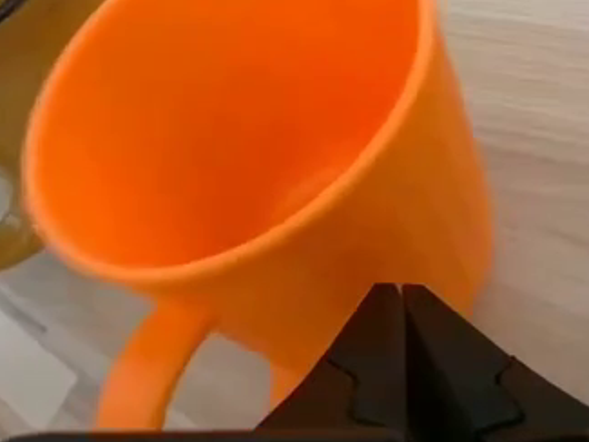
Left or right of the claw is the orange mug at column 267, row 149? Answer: left
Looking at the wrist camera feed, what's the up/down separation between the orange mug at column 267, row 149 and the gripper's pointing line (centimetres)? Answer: up by 0.9 cm
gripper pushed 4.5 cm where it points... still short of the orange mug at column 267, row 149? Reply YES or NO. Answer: YES
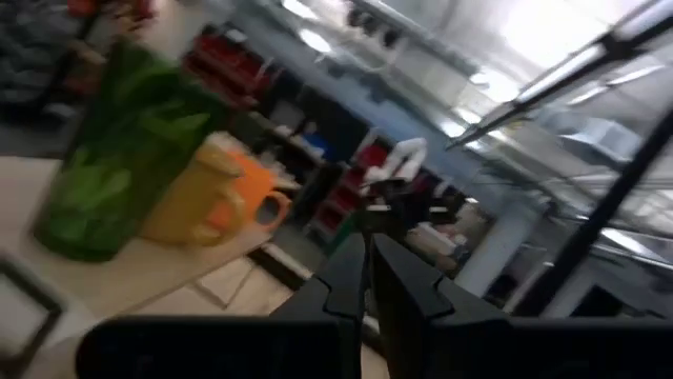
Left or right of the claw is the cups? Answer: left
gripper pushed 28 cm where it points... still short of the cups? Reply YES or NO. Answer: NO
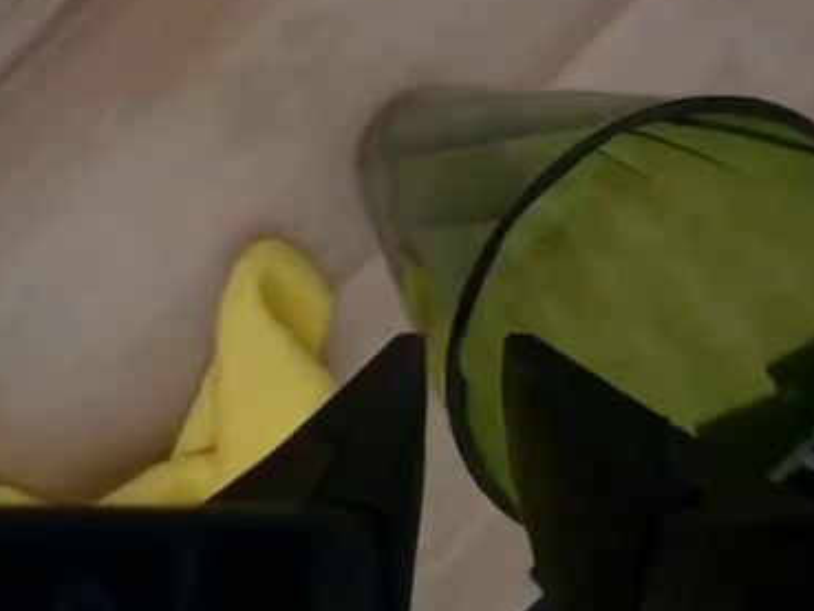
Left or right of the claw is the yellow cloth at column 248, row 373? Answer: left
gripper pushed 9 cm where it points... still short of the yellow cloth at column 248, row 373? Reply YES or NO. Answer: YES
